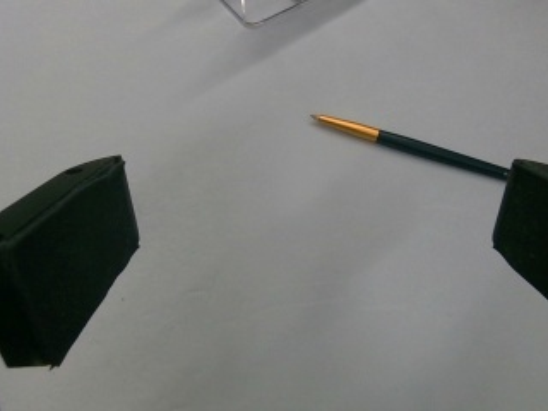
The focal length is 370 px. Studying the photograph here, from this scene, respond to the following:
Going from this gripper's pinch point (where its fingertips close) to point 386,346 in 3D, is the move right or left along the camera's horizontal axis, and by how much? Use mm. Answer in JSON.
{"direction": "right", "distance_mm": 40}

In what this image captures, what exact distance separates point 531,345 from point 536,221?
121 mm

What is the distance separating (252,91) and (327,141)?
0.06 meters

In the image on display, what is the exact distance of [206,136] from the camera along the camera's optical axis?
21.6cm

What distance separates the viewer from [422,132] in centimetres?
21.3

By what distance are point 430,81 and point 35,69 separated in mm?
250

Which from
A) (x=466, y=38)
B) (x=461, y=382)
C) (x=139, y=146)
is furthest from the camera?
(x=466, y=38)

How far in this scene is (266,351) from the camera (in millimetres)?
165

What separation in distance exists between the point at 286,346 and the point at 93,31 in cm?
23.7

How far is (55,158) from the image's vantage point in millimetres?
212

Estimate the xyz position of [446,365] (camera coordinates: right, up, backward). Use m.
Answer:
(0.077, -0.071, -0.160)

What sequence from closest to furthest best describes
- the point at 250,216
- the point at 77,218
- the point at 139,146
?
the point at 77,218 → the point at 250,216 → the point at 139,146

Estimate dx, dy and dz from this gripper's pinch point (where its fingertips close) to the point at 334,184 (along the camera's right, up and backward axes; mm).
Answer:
(22, 7, -93)

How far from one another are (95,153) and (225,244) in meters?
0.09

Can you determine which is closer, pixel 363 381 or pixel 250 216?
pixel 363 381

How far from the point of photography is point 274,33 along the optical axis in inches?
9.90

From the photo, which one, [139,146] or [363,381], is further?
[139,146]

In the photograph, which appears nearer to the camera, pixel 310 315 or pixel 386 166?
pixel 310 315

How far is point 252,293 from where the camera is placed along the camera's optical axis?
176 mm

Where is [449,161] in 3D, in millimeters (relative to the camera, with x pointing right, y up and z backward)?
(98, 24, -202)

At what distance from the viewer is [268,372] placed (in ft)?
0.53

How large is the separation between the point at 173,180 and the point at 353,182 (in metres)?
0.10

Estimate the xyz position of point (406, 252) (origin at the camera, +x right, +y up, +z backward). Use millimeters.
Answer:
(67, -24, -182)

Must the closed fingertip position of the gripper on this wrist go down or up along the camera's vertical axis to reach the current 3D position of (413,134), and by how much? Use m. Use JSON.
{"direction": "up", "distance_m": 0.037}

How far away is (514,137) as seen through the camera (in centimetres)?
21.1

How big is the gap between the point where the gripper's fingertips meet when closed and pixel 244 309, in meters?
0.09

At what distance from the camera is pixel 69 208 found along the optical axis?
0.07 m
